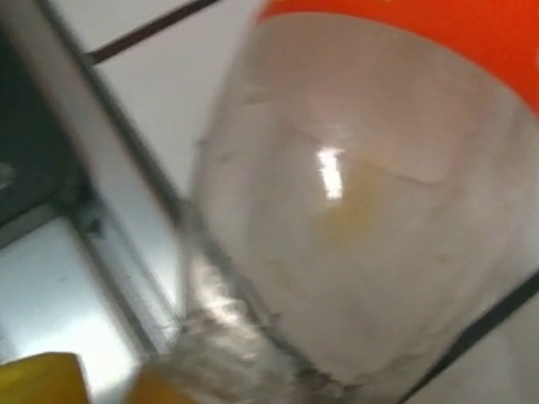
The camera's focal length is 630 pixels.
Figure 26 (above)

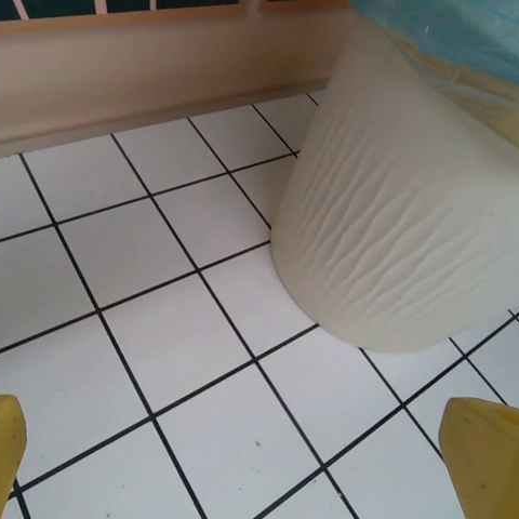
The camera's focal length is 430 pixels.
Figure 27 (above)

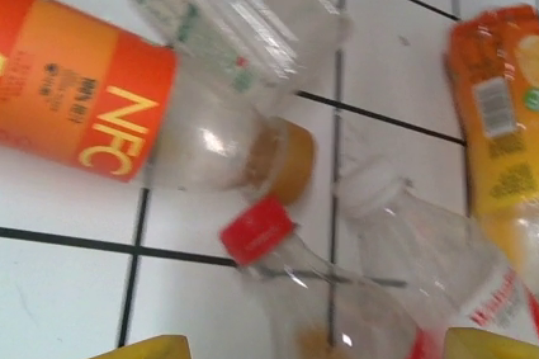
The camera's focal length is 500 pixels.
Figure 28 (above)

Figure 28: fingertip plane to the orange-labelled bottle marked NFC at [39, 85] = 0.091 meters
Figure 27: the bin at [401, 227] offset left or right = 0.114 meters to the right
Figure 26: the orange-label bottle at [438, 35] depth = 0.089 meters
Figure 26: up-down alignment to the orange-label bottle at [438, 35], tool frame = 0.047 meters up
